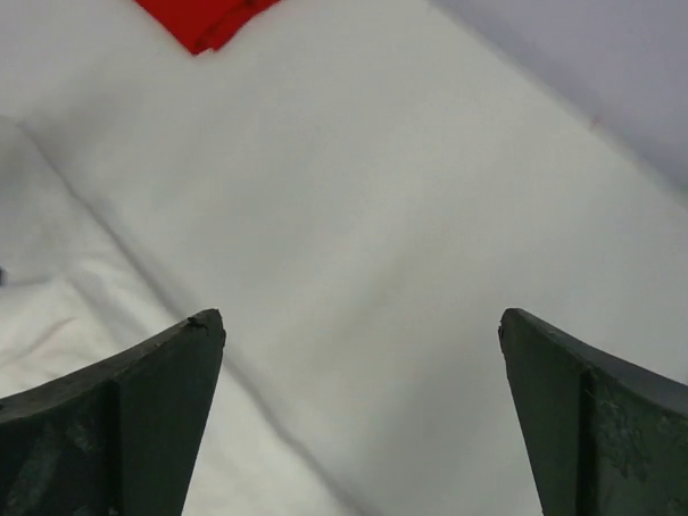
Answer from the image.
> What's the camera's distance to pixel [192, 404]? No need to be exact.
about 12 cm
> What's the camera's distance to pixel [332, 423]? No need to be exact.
about 45 cm
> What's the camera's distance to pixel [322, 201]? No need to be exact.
about 51 cm
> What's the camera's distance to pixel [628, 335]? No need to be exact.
about 48 cm
